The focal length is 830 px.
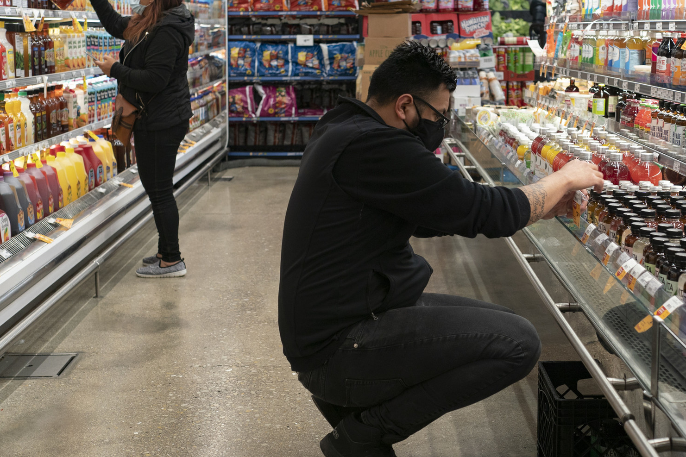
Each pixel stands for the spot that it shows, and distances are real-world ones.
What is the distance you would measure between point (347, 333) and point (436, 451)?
774 mm

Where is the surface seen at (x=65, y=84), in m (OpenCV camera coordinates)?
(-1.64, -0.85, 4.91)

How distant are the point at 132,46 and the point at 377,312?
2.90 meters

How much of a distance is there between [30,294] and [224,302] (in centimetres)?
119

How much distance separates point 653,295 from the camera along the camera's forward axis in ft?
6.56

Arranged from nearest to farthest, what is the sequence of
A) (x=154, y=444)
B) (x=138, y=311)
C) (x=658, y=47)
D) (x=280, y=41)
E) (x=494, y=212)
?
(x=494, y=212), (x=154, y=444), (x=658, y=47), (x=138, y=311), (x=280, y=41)

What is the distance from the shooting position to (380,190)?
2332 mm

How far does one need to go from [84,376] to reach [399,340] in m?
1.77

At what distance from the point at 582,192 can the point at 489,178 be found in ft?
4.31

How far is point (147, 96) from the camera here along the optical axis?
474 cm

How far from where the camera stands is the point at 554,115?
5.11m

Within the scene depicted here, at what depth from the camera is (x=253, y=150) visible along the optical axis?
9764mm

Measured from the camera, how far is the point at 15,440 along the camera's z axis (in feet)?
9.93

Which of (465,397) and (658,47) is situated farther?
(658,47)

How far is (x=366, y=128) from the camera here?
2325mm

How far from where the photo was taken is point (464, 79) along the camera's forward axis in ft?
21.3

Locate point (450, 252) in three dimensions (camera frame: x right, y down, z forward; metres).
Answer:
(0.73, 0.16, 5.66)

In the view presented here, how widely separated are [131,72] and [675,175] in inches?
113

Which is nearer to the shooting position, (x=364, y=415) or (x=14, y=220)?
(x=364, y=415)

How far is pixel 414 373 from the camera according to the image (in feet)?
7.92

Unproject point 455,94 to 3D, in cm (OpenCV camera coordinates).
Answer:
(85, -102, 632)

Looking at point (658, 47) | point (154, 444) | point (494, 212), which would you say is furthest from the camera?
point (658, 47)

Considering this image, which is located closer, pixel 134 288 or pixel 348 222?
pixel 348 222
